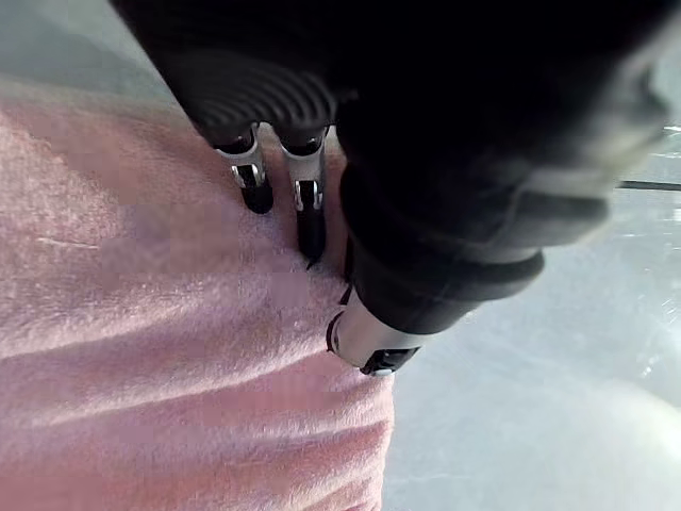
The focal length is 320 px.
[INFO] depth of the spot at (308, 388): 16.9 centimetres
[INFO] depth of the spot at (80, 397): 14.0 centimetres
[INFO] depth of the spot at (549, 334): 24.5 centimetres
[INFO] depth of the spot at (220, 283): 14.8 centimetres
